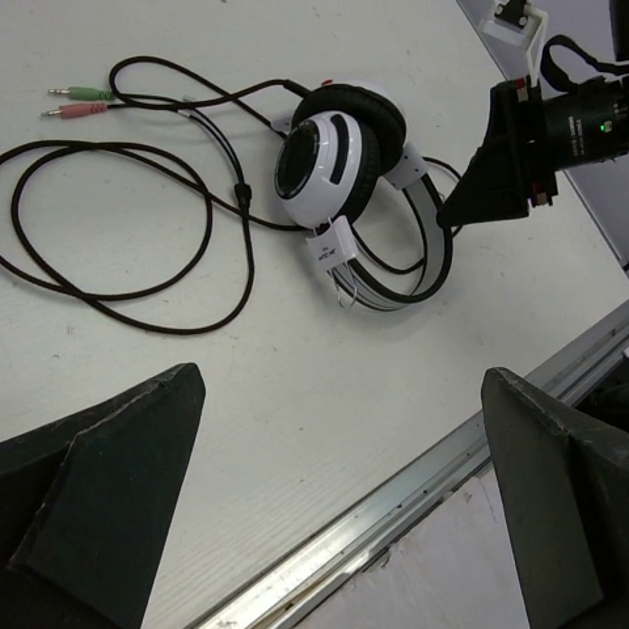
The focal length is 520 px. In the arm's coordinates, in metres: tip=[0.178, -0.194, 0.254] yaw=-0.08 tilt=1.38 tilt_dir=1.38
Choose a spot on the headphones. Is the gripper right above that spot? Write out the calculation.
Headphones: at (336, 165)
Going straight down, the gripper lands at: (169, 484)
Offset right in the picture ≈ 0.067 m
Offset up in the picture ≈ 0.226 m
Picture right, in the arm's axes = (cos(yaw), sin(yaw)) = (cos(-0.08), sin(-0.08)) = (0.997, -0.080)
Picture up, in the arm's axes = (-sin(yaw), cos(yaw)) = (0.080, 0.997)
Move = offset right × picture right + offset up × picture up = 0.067 × (0.997, -0.080) + 0.226 × (0.080, 0.997) = (0.085, 0.220) m
New position = tip + move = (0.178, -0.194) + (0.085, 0.220) = (0.263, 0.026) m
Distance to move = √(0.085² + 0.220²) = 0.236 m
Lined up (within 0.02 m)? 0.236 ≥ 0.02, so no
